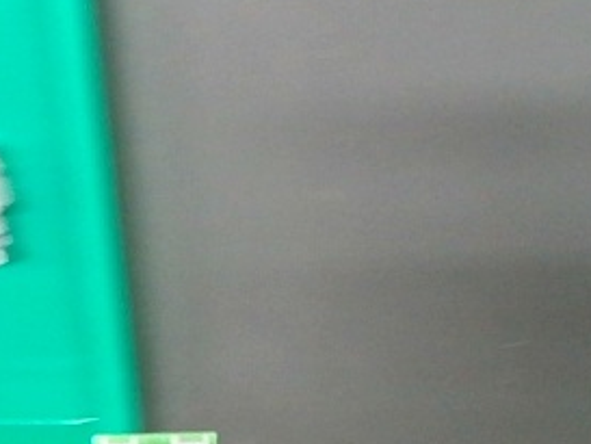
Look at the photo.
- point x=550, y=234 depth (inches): 18
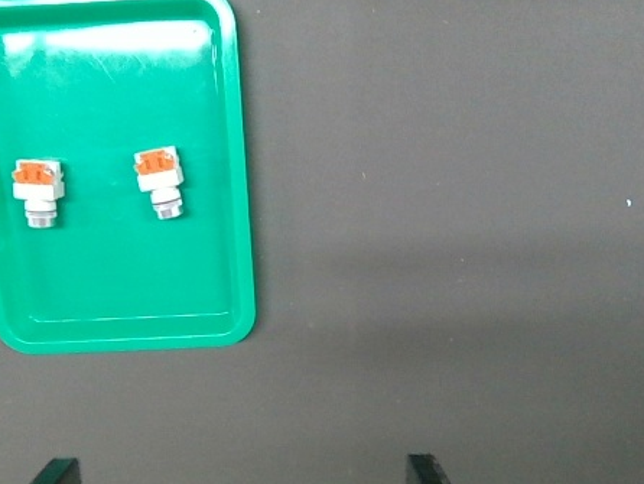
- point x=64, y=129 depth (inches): 20
